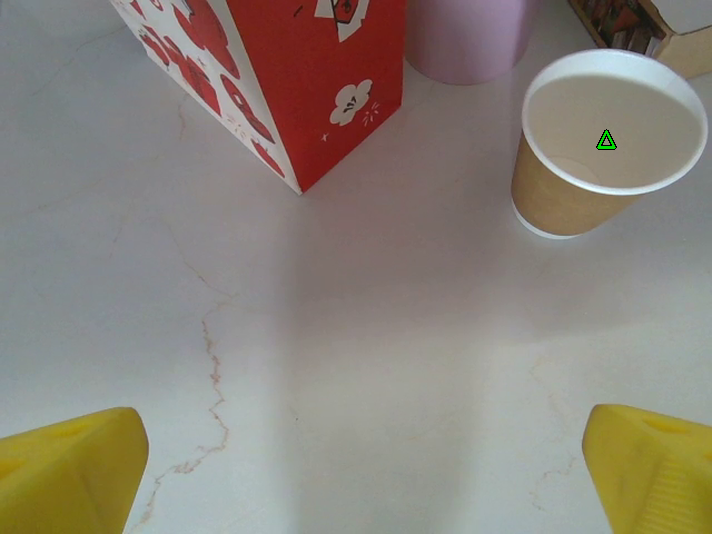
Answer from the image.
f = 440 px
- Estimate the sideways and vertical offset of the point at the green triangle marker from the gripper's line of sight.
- Right 15.2 cm and up 2.6 cm
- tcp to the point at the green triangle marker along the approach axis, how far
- 20.8 cm
